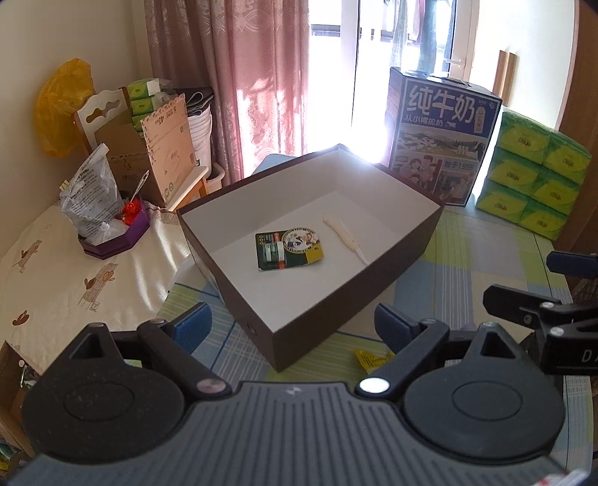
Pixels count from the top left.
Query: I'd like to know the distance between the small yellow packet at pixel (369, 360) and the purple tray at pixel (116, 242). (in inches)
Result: 33.9 in
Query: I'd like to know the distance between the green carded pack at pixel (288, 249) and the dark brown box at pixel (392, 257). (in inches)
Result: 7.3 in
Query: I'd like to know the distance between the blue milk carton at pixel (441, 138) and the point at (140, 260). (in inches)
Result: 35.3 in
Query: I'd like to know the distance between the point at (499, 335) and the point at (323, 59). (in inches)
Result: 58.9 in
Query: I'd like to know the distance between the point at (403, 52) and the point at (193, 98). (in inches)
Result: 47.3 in
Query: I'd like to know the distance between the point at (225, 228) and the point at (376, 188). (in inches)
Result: 10.9 in
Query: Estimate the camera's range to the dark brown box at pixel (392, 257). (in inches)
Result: 13.4 in
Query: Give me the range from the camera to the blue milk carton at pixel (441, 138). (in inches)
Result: 18.0 in
